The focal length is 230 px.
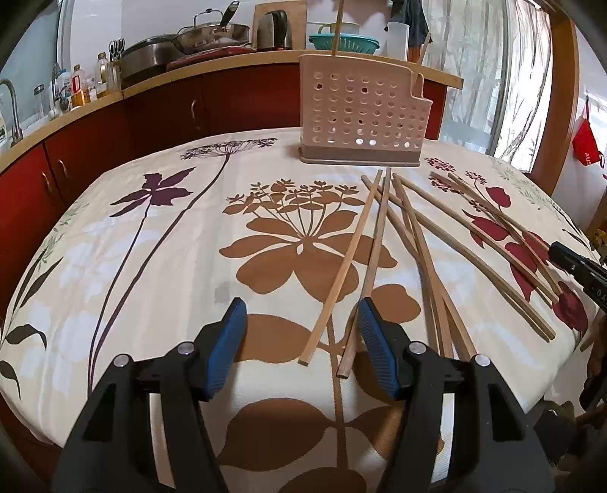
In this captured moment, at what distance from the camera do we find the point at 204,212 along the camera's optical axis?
8.39 inches

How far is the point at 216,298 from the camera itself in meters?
0.140

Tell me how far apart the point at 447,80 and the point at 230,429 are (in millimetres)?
788

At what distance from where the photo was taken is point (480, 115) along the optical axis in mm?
1052

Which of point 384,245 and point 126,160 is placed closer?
point 384,245

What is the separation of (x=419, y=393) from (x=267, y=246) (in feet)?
0.476

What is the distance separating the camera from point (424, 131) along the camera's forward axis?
27.3cm

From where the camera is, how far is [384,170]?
0.287m

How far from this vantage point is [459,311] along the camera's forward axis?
13.0 centimetres

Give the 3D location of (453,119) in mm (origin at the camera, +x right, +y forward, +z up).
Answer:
(999, 1142, 833)

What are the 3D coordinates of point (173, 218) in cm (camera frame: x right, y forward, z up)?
(-12.8, 20.7, 2.7)

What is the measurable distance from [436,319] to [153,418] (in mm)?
175

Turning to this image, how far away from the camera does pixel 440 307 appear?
0.126m

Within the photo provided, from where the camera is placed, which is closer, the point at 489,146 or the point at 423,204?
the point at 423,204

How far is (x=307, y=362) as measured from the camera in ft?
0.368

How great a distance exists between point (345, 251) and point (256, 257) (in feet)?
0.215

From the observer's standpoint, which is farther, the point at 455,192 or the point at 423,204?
the point at 455,192
